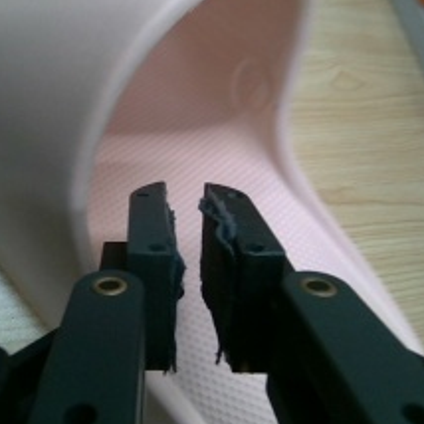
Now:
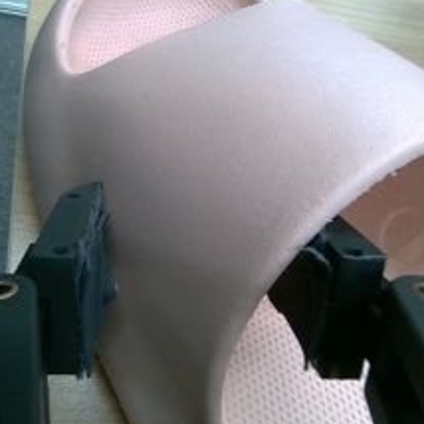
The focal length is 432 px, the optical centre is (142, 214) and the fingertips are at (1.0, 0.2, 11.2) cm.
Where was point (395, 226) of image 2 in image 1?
[242, 80]
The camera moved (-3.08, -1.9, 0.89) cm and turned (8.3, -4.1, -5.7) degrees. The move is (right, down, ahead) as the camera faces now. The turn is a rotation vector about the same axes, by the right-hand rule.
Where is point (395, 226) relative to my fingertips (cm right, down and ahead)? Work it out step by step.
In image 1: (242, 80)
Lens distortion: small
Corrected for the turn = (242, 80) rotated by (-8.3, 4.1, 5.7) degrees = (281, 156)
Disparity in x = 281 - 395 = -114 px
Pixels from centre = 281 - 142 = 139 px
Depth = (focal length * move right - pixels from centre * move ahead) / disparity = (432 * (-3.08) - 139 * 0.89) / (-114) = (-1330.56 - 123.71) / (-114) = -1454.27 / (-114) = 12.8 cm
Right of the camera = (x - centre x) * depth / focal length = (395 - 142) * 12.8 / 432 = 7.5 cm
Down from the camera = (y - centre y) * depth / focal length = (226 - 214) * 12.8 / 432 = 0.4 cm
From the fingertips = (right, down, depth) - fingertips = (7.5, 0.4, 12.8) - (1.0, 0.2, 11.2) = (6.5, 0.2, 1.6) cm
If I closed now, would that point be between the fingertips? no
